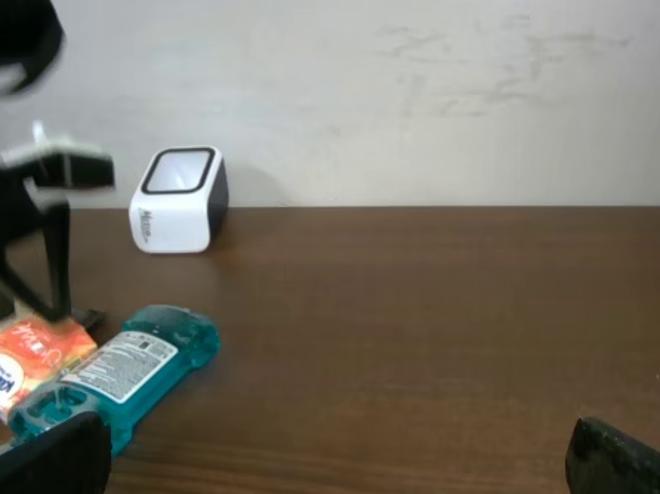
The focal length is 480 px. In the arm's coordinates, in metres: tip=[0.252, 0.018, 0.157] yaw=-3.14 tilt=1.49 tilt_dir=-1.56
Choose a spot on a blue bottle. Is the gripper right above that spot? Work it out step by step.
Blue bottle: pixel (165, 345)
Going straight down, the gripper lands: below the picture
Gap right in the picture: about -0.134 m
Gap up in the picture: about 0.205 m
Picture right, in the arm's axes = (cos(yaw), sin(yaw)) = (cos(-3.14), sin(-3.14)) = (-1.000, -0.002)
Picture up, in the arm's axes = (-sin(yaw), cos(yaw)) = (0.002, -1.000)
Move = gap right * picture right + gap up * picture up = -0.134 * (-1.000, -0.002) + 0.205 * (0.002, -1.000) = (0.134, -0.205) m
Target = tip + move = (0.252, 0.018) + (0.134, -0.205) = (0.386, -0.187) m
Length of the move = sqrt(0.134^2 + (-0.205)^2) = 0.245 m
Lined up (within 0.02 m)? 0.245 >= 0.02, so no
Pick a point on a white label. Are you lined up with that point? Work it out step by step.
White label: pixel (130, 357)
Going straight down, the gripper lands: below the picture
Gap right in the picture: about -0.153 m
Gap up in the picture: about 0.192 m
Picture right, in the arm's axes = (cos(yaw), sin(yaw)) = (cos(-3.14), sin(-3.14)) = (-1.000, -0.002)
Picture up, in the arm's axes = (-sin(yaw), cos(yaw)) = (0.002, -1.000)
Move = gap right * picture right + gap up * picture up = -0.153 * (-1.000, -0.002) + 0.192 * (0.002, -1.000) = (0.153, -0.192) m
Target = tip + move = (0.252, 0.018) + (0.153, -0.192) = (0.405, -0.174) m
Length of the move = sqrt(0.153^2 + (-0.192)^2) = 0.246 m
Lined up (within 0.02 m)? 0.246 >= 0.02, so no
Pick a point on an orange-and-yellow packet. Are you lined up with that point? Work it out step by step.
Orange-and-yellow packet: pixel (33, 352)
Going straight down, the gripper lands: below the picture
Gap right in the picture: about -0.219 m
Gap up in the picture: about 0.189 m
Picture right, in the arm's axes = (cos(yaw), sin(yaw)) = (cos(-3.14), sin(-3.14)) = (-1.000, -0.002)
Picture up, in the arm's axes = (-sin(yaw), cos(yaw)) = (0.002, -1.000)
Move = gap right * picture right + gap up * picture up = -0.219 * (-1.000, -0.002) + 0.189 * (0.002, -1.000) = (0.219, -0.189) m
Target = tip + move = (0.252, 0.018) + (0.219, -0.189) = (0.471, -0.171) m
Length of the move = sqrt(0.219^2 + (-0.189)^2) = 0.289 m
Lined up (within 0.02 m)? 0.289 >= 0.02, so no
